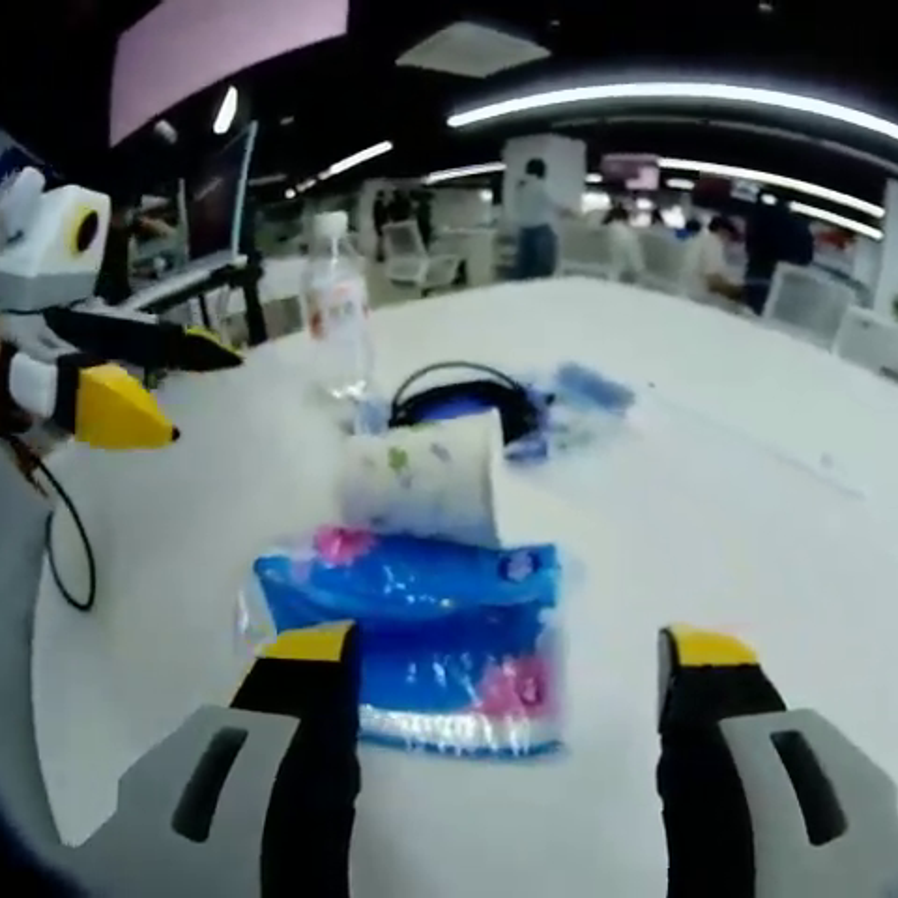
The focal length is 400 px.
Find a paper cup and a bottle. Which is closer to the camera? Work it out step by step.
Paper cup: pixel (421, 481), depth ~ 17.8 cm
Bottle: pixel (333, 281), depth ~ 29.6 cm
Depths: 17.8 < 29.6
Closer: paper cup
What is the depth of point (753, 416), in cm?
34.1
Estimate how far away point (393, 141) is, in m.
4.079
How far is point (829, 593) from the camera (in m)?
0.164
